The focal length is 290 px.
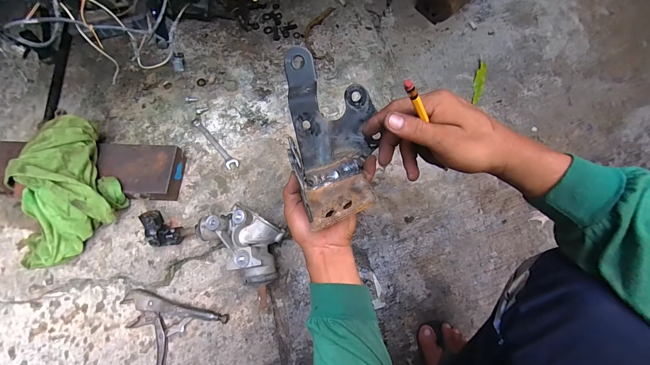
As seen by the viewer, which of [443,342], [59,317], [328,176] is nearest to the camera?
[328,176]

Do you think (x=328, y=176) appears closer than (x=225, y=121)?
Yes

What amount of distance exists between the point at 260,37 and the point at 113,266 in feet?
2.19

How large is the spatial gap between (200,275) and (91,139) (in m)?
0.36

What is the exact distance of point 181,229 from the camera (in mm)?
583

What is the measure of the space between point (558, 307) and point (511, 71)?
2.421ft

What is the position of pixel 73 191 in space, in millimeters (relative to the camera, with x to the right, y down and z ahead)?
(-457, 16, 522)

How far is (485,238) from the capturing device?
24.80 inches

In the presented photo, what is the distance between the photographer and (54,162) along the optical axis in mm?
535

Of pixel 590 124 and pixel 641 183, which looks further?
pixel 590 124

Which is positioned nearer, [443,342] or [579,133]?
[443,342]

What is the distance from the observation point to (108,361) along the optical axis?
58.5 cm

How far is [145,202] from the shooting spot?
2.086ft

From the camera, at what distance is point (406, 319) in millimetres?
586

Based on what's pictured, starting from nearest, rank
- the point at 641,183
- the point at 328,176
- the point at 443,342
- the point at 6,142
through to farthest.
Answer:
the point at 641,183, the point at 328,176, the point at 443,342, the point at 6,142

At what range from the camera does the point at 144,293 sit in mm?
602

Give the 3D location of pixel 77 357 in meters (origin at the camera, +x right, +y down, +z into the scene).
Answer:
(-0.508, 0.359, 0.589)

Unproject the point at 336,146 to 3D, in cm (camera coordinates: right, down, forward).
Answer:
(1.5, -4.8, 38.3)

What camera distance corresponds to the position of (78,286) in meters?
0.62

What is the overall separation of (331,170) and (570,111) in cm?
73.4

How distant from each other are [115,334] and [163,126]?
46.7 centimetres

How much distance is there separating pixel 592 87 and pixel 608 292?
2.624 ft

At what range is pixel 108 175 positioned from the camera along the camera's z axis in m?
0.60
